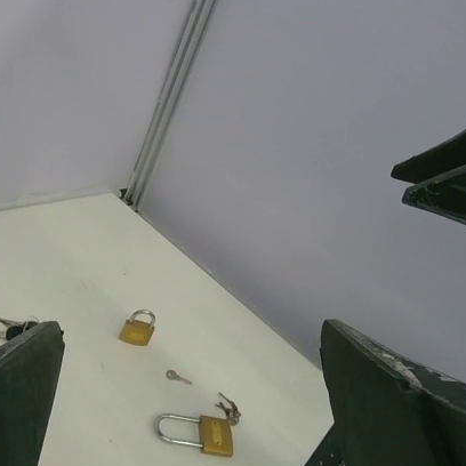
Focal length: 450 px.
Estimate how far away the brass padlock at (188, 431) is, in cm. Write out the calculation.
Real size ~ 11.0 cm
Opposite edges: (156, 425), (231, 439)
Size in the image = sqrt((231 - 156)**2 + (439 - 425)**2) = 76 px
Depth = focal length * real size / size in the image = 450 * 11.0 / 76 = 65.1 cm
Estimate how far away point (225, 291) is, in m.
0.94
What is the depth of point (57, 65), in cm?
74.5
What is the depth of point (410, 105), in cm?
72.5
